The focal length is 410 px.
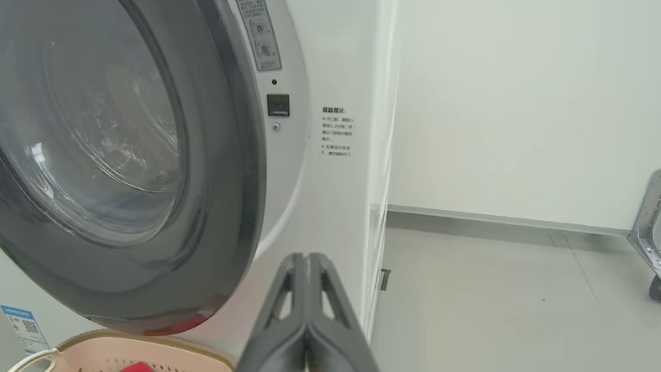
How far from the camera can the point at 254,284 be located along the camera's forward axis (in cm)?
45.6

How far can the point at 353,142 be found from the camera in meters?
0.373

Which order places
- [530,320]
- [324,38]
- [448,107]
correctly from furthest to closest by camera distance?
[448,107]
[530,320]
[324,38]

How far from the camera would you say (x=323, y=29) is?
13.39 inches

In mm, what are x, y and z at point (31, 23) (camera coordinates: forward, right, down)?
(412, -312, -171)

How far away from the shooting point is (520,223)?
3.372 ft

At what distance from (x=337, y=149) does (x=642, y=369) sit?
689 mm

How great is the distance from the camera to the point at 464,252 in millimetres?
1009

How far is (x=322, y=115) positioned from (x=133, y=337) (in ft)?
1.319

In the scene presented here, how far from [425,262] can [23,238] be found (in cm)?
78.6

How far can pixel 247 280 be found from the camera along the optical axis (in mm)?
457

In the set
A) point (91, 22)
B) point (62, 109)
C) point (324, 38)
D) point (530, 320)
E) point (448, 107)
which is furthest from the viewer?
point (448, 107)

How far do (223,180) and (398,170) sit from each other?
749 mm

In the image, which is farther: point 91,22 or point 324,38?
point 91,22

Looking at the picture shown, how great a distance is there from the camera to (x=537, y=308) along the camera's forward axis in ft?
2.732

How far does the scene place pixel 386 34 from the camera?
1.262 ft

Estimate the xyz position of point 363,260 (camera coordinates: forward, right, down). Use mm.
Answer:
(425, 33, 77)

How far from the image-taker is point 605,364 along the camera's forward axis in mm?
704

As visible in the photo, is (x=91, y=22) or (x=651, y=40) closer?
(x=91, y=22)

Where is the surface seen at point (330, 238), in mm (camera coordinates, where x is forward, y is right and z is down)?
(418, -1, 54)

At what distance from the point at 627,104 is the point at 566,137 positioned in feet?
0.380

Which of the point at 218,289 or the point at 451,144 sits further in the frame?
the point at 451,144

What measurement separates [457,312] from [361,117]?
0.582 m
